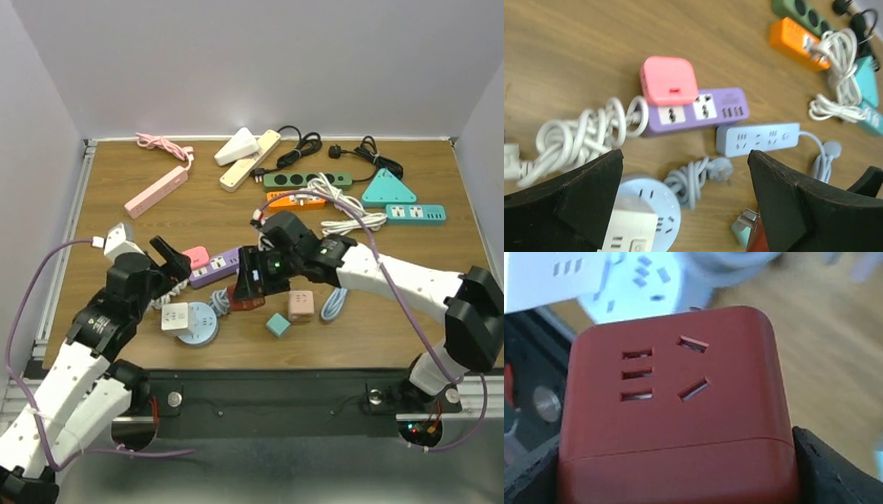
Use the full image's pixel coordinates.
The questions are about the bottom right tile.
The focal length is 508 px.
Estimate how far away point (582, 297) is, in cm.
29.3
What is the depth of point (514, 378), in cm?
41.6
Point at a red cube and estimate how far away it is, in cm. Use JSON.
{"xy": [677, 424], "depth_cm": 11.7}
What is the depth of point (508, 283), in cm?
23.4
